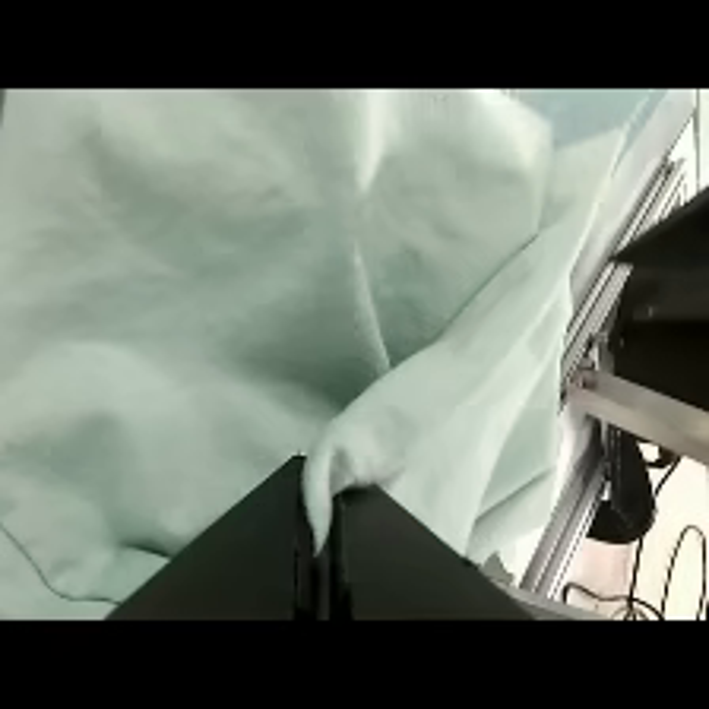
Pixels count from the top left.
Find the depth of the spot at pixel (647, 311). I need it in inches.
Maybe 21.5in.
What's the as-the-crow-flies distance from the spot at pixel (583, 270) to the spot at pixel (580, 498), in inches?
6.6in or so.
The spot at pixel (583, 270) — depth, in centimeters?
52.4cm from the camera.
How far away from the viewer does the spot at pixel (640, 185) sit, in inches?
Its depth is about 23.6in.
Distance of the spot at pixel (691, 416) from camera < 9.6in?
no
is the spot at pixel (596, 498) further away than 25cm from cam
yes
